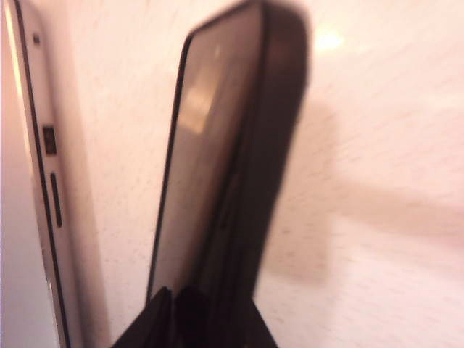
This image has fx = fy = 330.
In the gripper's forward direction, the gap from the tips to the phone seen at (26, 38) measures 8.9 centimetres.
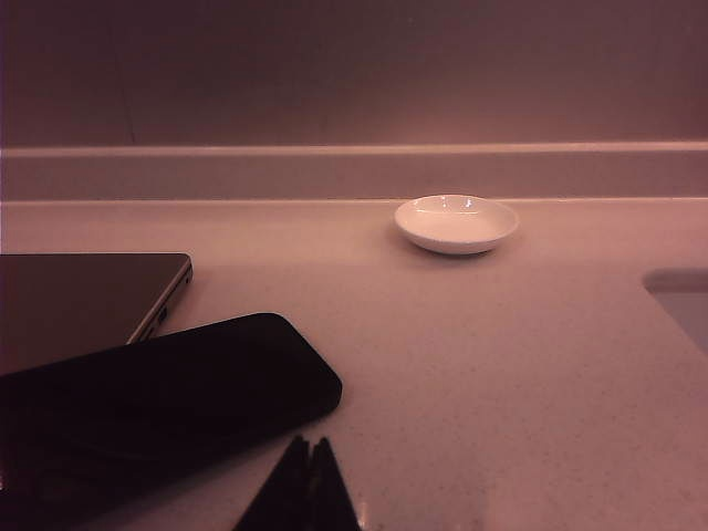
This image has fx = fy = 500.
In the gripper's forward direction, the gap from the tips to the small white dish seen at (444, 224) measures 33.8 centimetres.
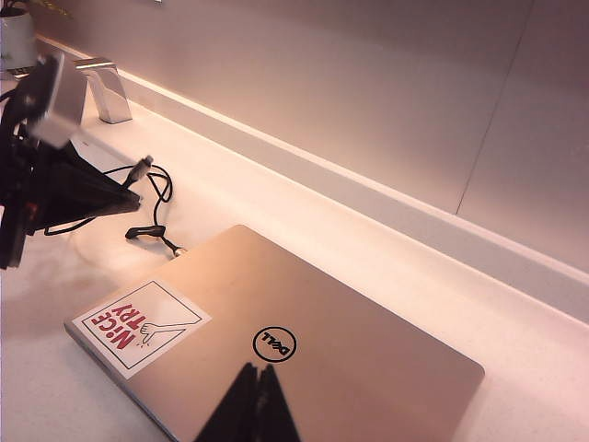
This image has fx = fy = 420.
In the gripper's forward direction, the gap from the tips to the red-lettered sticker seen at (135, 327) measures 21.2 centimetres.
